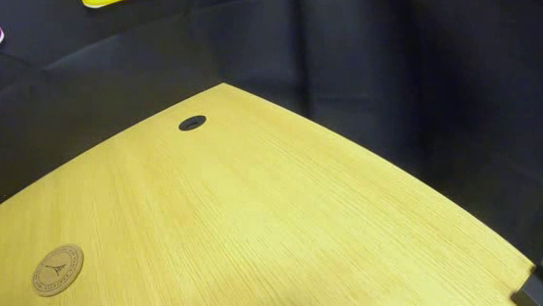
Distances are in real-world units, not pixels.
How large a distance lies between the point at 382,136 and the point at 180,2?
511mm

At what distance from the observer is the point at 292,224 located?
1.040ft

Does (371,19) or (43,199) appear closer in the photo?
(43,199)

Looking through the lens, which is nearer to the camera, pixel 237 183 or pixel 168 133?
pixel 237 183

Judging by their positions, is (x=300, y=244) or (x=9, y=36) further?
(x=9, y=36)

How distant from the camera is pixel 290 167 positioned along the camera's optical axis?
0.40 metres

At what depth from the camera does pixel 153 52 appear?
0.57 m

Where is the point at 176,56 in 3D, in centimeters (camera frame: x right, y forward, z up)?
(-17.9, 60.4, 23.2)

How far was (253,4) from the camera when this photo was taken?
0.59m

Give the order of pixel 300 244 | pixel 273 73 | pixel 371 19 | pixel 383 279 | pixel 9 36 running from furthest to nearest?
pixel 273 73, pixel 371 19, pixel 9 36, pixel 300 244, pixel 383 279

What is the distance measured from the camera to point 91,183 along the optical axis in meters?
0.47

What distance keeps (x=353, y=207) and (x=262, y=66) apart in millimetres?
463

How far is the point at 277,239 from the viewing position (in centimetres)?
30.2

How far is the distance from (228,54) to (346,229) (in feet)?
1.68

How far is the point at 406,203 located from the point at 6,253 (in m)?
0.59

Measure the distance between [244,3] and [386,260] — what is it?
0.58m

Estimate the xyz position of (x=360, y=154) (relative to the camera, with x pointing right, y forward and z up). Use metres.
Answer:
(0.114, 0.394, 0.002)

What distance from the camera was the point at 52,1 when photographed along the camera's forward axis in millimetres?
393

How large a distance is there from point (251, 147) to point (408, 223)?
0.25 m

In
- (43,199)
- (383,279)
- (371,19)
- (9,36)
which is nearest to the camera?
(383,279)

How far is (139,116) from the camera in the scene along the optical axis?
0.63 metres

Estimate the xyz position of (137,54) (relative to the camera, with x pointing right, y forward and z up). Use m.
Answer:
(-0.242, 0.551, 0.229)

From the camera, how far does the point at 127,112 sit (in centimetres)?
60.7
